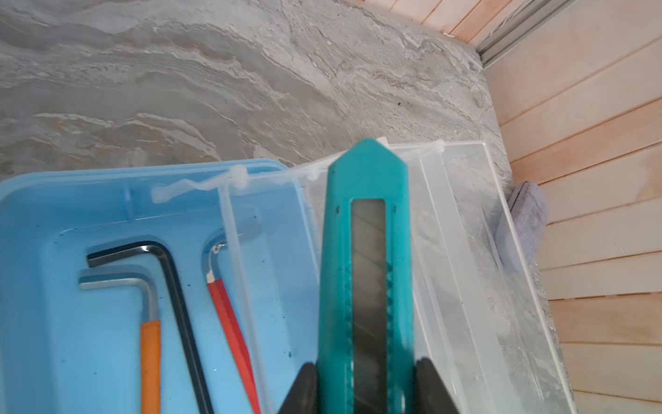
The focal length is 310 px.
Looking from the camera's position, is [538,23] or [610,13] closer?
[610,13]

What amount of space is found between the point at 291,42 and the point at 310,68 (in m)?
0.03

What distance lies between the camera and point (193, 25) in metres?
0.30

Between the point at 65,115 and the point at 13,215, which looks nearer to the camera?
the point at 13,215

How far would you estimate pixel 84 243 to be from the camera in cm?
22.6

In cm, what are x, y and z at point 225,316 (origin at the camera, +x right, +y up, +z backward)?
(-7.6, -7.5, -24.5)

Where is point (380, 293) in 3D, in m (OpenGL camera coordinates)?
(0.014, -0.022, -0.087)

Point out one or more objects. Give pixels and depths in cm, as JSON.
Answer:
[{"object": "teal knife", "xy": [338, 250], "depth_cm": 9.1}]

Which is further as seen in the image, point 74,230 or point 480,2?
point 480,2

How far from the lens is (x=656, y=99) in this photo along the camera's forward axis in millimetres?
386

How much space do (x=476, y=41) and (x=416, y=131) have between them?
1.012 feet

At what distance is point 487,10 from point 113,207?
1.941ft

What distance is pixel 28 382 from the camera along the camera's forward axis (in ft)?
0.55

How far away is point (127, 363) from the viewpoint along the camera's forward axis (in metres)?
0.22

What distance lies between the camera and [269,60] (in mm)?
331

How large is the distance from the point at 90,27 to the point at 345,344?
307 mm

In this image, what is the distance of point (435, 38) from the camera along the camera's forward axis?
493mm

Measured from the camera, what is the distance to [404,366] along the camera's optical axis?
8.3 centimetres
